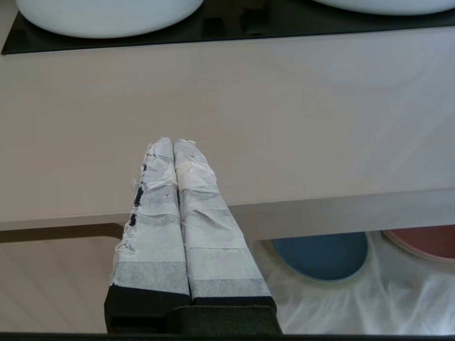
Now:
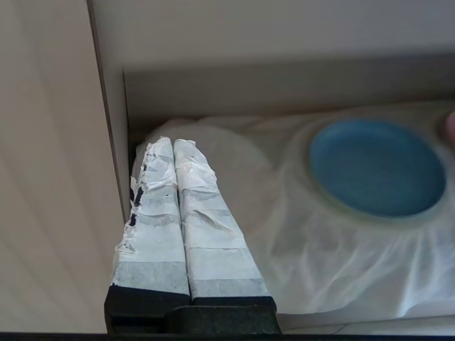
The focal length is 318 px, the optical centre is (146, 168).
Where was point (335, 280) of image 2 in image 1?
[287, 324]
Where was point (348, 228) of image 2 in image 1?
[296, 287]
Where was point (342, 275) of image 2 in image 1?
[292, 320]
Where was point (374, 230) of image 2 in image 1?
[315, 289]
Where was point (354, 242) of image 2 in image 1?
[300, 297]
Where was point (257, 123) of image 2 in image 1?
hidden
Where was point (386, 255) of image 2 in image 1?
[324, 307]
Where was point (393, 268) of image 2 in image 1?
[329, 316]
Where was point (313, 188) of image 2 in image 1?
[272, 253]
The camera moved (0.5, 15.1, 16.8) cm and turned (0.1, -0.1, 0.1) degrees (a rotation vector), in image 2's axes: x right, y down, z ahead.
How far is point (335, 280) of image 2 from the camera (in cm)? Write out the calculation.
Match in image 1: (287, 324)
Lens distortion: small
Without the rotation = (287, 324) rotated by (-0.1, 0.1, -0.1) degrees = (288, 325)
Shift in x = 288 − 335 = -47 px
Pixels from centre = 288 − 146 = 142 px
Depth = (focal length × move right − pixels from centre × move ahead) ÷ shift = (318 × 0.5 − 142 × 16.8) ÷ (-47) = (159 − 2385.6) ÷ (-47) = -2226.6 ÷ (-47) = 47.4 cm
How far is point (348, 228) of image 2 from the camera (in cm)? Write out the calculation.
Match in image 1: (296, 287)
Lens distortion: small
Without the rotation = (296, 287) rotated by (-0.1, 0.1, -0.1) degrees = (297, 287)
Shift in y = 287 − 228 = 59 px
Pixels from centre = 287 − 168 = 119 px
Depth = (focal length × move down − pixels from centre × move ahead) ÷ shift = (318 × 15.1 − 119 × 16.8) ÷ 59 = (4801.8 − 1999.2) ÷ 59 = 2802.6 ÷ 59 = 47.5 cm
